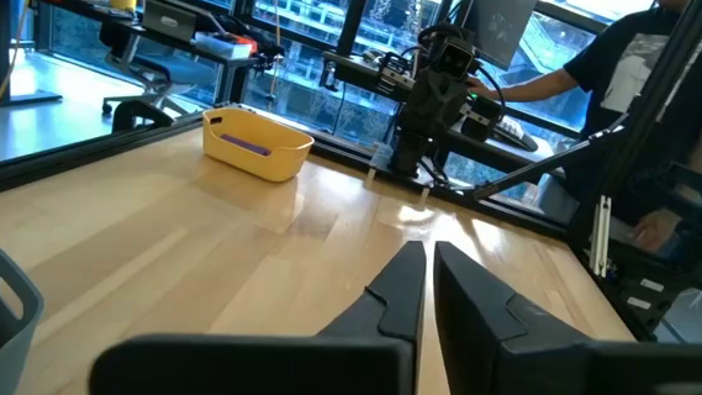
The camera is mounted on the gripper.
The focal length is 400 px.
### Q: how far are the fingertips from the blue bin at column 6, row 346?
24.4 cm

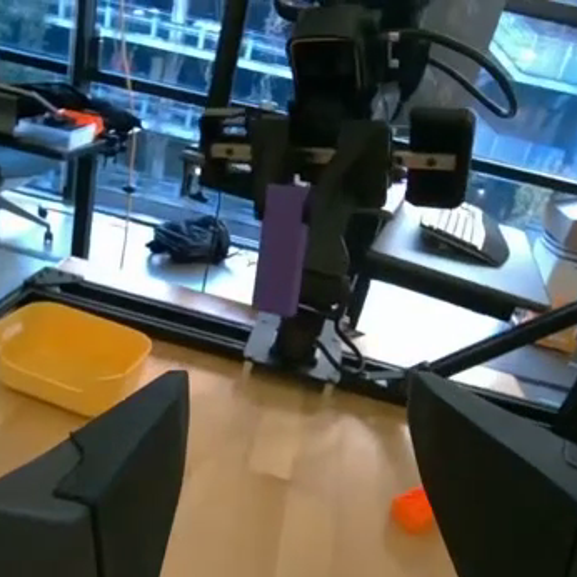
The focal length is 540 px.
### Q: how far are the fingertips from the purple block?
29.5 cm

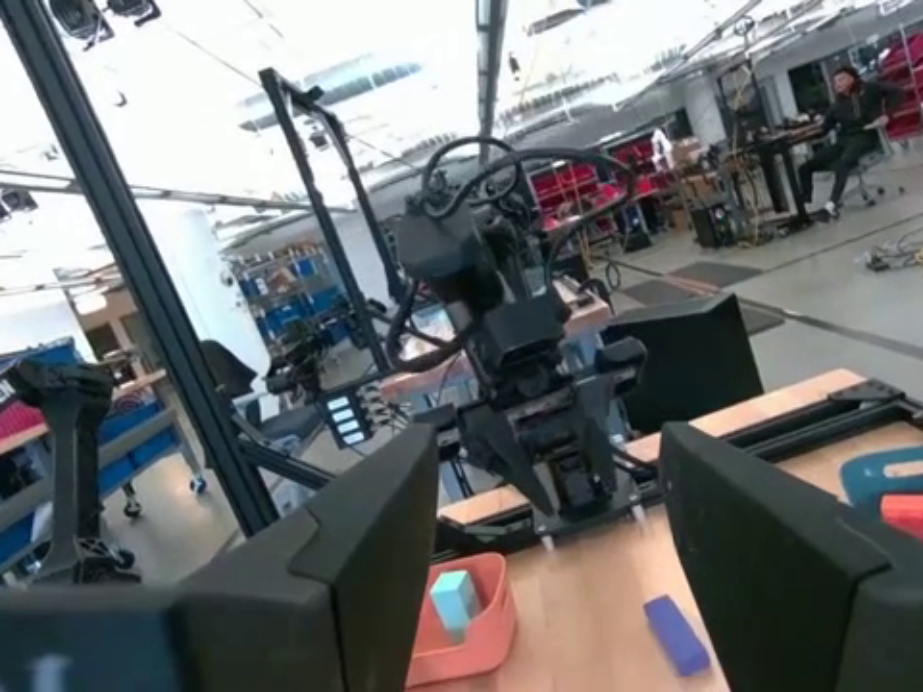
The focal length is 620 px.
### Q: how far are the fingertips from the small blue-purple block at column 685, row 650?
43.6 cm

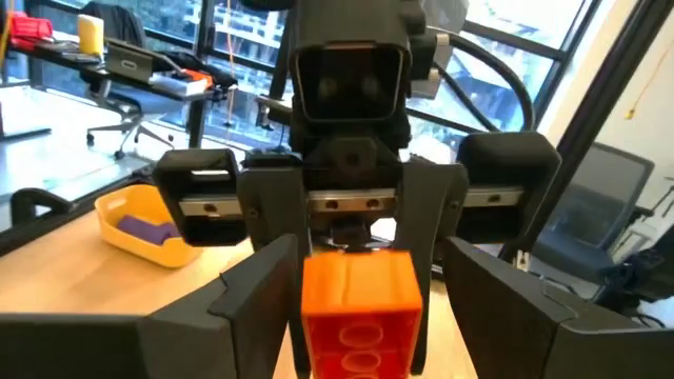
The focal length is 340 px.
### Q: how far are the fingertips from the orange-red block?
2.4 cm

